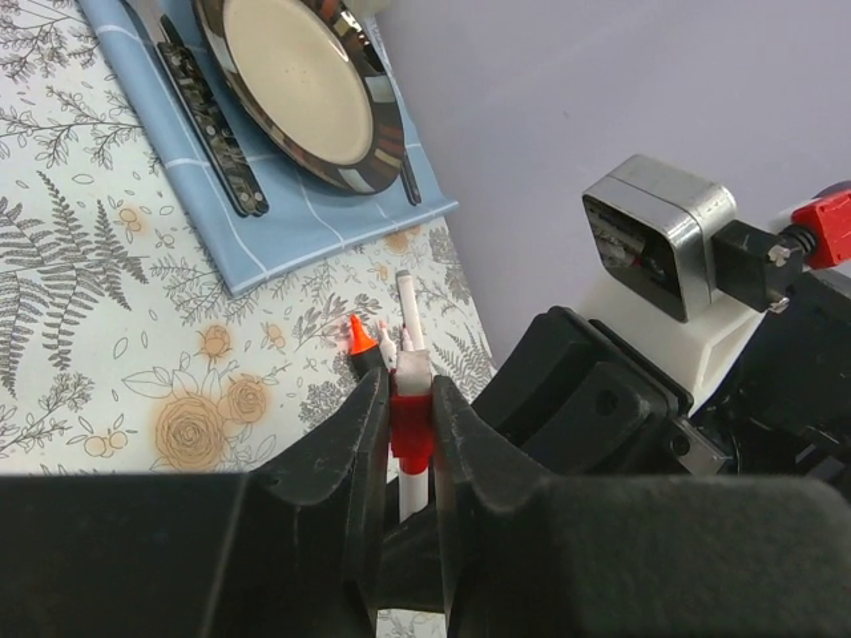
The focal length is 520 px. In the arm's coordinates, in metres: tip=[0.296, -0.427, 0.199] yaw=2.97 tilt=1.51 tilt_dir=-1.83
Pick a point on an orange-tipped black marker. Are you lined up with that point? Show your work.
Orange-tipped black marker: at (364, 352)
Spot straight below the gripper: (102, 487)
Error right in the image ~ 0.142 m
Error up in the image ~ 0.129 m
Image right, in the arm's axes = (cos(yaw), sin(yaw)) = (cos(2.97), sin(2.97)) = (-0.985, 0.171)
Image up, in the arm's axes = (-sin(yaw), cos(yaw)) = (-0.171, -0.985)
Move = error right * image right + error up * image up = 0.142 * (-0.985, 0.171) + 0.129 * (-0.171, -0.985) = (-0.162, -0.103) m
Goal = tip + move = (0.296, -0.427) + (-0.162, -0.103) = (0.134, -0.530) m
Length of the move = sqrt((-0.162)**2 + (-0.103)**2) = 0.192 m
Lined up (within 0.02 m)? 0.192 >= 0.02, so no
